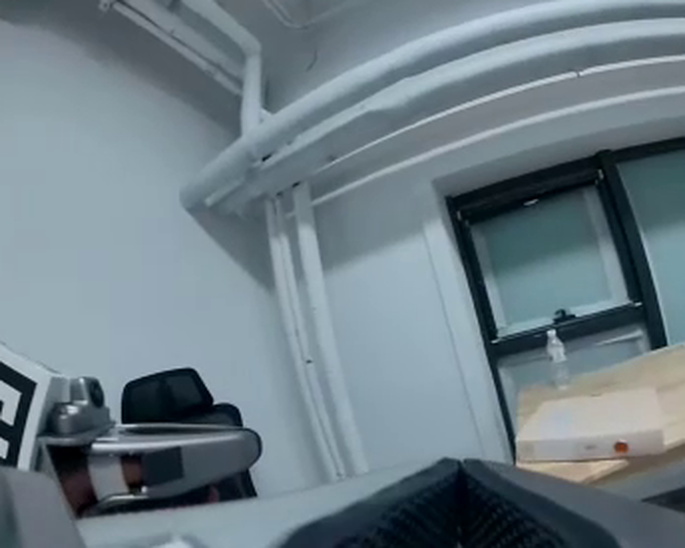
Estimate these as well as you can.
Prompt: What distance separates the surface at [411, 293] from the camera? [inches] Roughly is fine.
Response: 57 inches

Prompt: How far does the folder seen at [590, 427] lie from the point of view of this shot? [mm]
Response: 427 millimetres

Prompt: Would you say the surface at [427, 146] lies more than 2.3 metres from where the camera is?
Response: No

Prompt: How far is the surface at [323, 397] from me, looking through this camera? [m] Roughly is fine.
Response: 1.45 metres

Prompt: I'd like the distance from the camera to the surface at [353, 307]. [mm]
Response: 1626 millimetres

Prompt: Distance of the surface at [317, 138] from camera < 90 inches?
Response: Yes

